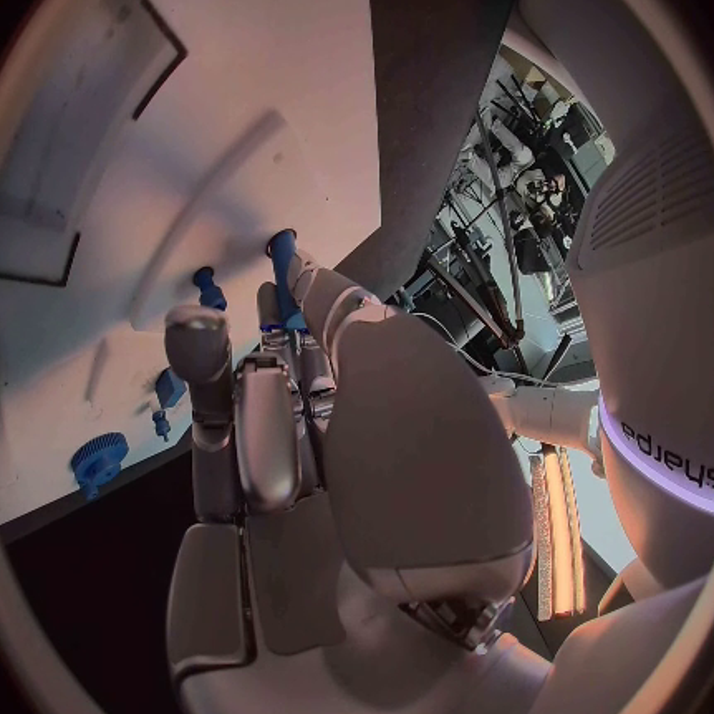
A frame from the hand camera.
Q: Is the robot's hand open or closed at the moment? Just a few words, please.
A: Partly closed, pinching something.
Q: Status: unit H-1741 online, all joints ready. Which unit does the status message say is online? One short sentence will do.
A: The unit that is online is H-1741.
Q: Work out which of the spot at pixel <550, 411> and the peg near <282, 264> is closer to the camera.
A: The peg near <282, 264>.
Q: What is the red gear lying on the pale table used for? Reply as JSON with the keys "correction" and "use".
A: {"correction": "The gear on the table is blue, not red.", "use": "unclear from the photo"}
Q: How far is it from the peg near <282, 264> over to the spot at pixel <315, 241>, in metres?
A: 0.059 m.
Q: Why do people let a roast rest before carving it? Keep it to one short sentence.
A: Resting helps the meat keep more of its juices when it is cut.
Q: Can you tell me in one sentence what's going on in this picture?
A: A grey robotic hand with jointed fingers is holding a blue part over a pale table with other small blue parts on it, with a cluttered room in the background.
